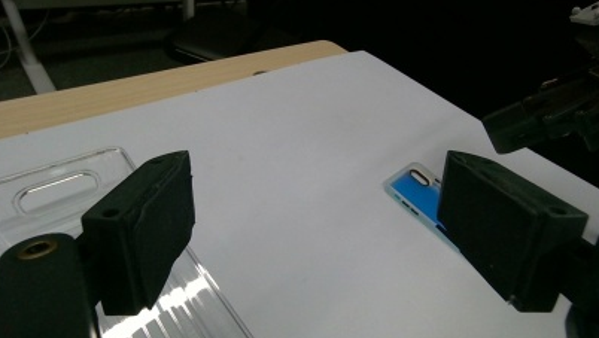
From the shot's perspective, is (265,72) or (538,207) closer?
(538,207)

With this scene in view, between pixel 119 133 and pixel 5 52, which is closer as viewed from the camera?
pixel 119 133

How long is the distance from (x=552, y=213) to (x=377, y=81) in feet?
1.86

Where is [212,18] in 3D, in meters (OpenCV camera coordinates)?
(-0.315, -0.543, 1.158)

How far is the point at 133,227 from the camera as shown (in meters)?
0.07

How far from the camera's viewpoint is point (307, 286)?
0.28 m

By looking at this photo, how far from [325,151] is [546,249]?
0.36 m

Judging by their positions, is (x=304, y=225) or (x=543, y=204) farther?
(x=304, y=225)

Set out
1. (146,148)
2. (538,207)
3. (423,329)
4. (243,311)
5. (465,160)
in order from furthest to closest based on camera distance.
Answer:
(146,148) > (423,329) > (243,311) > (465,160) > (538,207)

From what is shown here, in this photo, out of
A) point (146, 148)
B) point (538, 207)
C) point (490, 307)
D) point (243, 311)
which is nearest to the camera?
point (538, 207)

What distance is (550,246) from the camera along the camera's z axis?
6.9 cm

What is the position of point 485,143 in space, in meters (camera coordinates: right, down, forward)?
(0.300, -0.041, 0.524)

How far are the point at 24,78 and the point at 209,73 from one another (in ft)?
4.46

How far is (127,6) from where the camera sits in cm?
198.0

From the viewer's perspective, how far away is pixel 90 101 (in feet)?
1.38

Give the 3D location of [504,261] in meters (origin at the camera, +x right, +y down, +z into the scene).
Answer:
(0.049, 0.022, 0.077)

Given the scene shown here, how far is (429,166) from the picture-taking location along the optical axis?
17.70 inches

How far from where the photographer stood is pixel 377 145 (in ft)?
1.50

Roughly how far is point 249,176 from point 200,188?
0.183 ft

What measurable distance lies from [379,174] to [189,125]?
0.807 ft

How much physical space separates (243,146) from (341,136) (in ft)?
0.46

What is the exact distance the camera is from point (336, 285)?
29.1 centimetres

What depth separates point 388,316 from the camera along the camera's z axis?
0.921 ft
